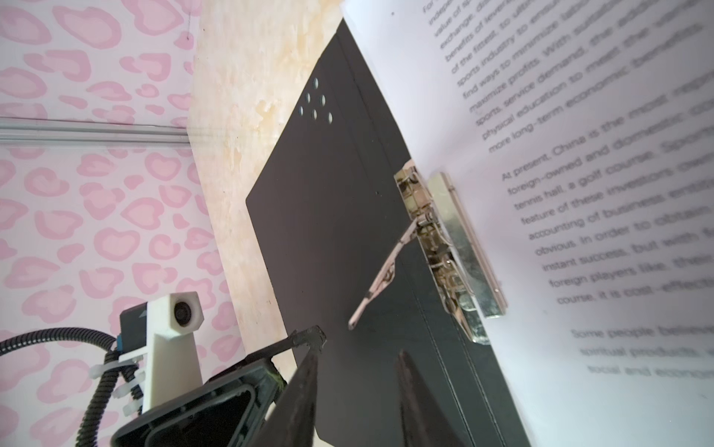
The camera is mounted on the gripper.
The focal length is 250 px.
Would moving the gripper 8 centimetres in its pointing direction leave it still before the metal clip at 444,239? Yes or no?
no
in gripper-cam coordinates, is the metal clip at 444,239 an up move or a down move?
up
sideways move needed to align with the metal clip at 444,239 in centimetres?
right: 4.9 centimetres
